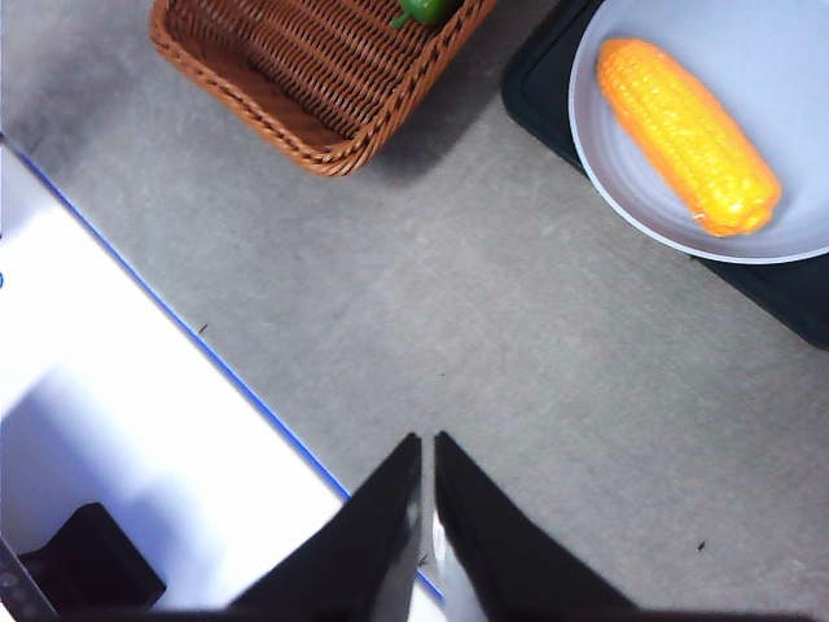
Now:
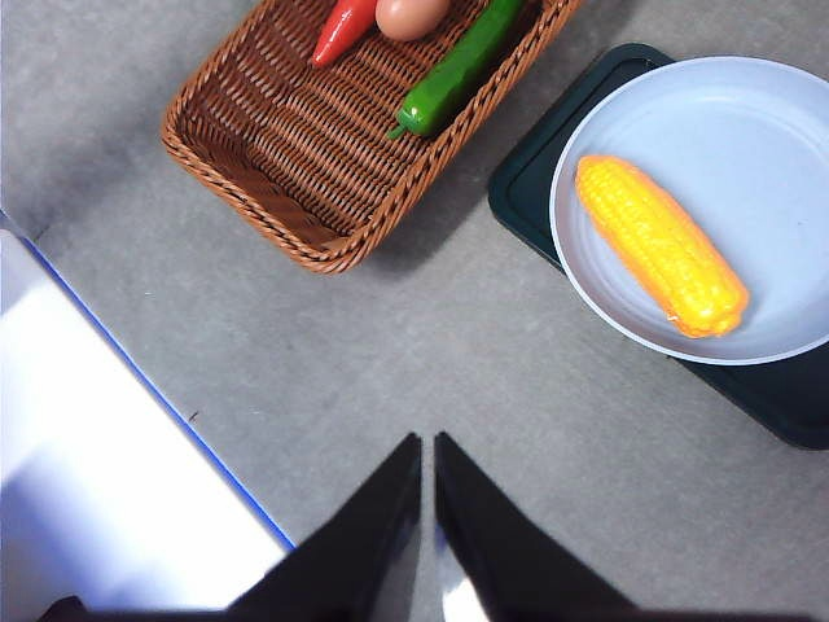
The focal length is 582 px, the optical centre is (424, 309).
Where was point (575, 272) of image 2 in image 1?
[596, 170]
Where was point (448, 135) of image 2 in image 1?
[457, 20]
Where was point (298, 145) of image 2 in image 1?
[296, 41]
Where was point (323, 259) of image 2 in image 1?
[326, 161]
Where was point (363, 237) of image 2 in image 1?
[368, 136]
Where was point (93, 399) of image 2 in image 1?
[102, 315]
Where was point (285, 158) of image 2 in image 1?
[283, 56]
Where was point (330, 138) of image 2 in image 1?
[330, 31]
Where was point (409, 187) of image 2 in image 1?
[416, 79]
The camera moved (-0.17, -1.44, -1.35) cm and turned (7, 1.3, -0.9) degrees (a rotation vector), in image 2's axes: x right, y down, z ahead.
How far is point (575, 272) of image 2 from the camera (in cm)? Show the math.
In image 1: (596, 170)
Lens distortion: small
With the camera's turn undone = (596, 170) rotated by (-7, -1.3, 0.9) degrees = (580, 247)
Parallax in y = 247 − 272 = -25 px
Pixels from centre = 247 − 309 = -62 px
Depth = (focal length × move down − pixels from centre × move ahead) / parallax = (582 × (-1.44) − (-62) × (-1.35)) / (-25) = (-838.08 − 83.7) / (-25) = -921.78 / (-25) = 36.9 cm
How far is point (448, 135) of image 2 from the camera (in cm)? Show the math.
In image 1: (457, 20)
Lens distortion: small
With the camera's turn undone = (457, 20) rotated by (-7, -1.3, 0.9) degrees = (446, 105)
Parallax in y = 105 − 135 = -30 px
Pixels from centre = 105 − 309 = -204 px
Depth = (focal length × move down − pixels from centre × move ahead) / parallax = (582 × (-1.44) − (-204) × (-1.35)) / (-30) = (-838.08 − 275.4) / (-30) = -1113.48 / (-30) = 37.1 cm
